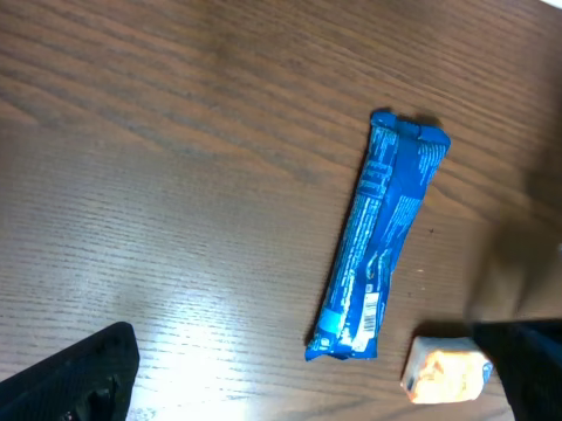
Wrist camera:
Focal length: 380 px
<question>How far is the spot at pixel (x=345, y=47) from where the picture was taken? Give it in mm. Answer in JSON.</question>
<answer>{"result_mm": 265}</answer>
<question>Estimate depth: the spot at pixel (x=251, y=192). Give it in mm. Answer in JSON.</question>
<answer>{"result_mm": 276}</answer>
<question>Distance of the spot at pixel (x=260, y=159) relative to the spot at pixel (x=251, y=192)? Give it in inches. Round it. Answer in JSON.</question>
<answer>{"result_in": 1}</answer>
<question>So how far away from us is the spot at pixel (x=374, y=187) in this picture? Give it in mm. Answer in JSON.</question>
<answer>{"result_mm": 269}</answer>
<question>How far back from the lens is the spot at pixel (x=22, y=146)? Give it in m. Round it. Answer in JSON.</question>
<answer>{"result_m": 0.24}</answer>
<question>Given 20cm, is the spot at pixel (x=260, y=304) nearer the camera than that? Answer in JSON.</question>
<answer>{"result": false}</answer>
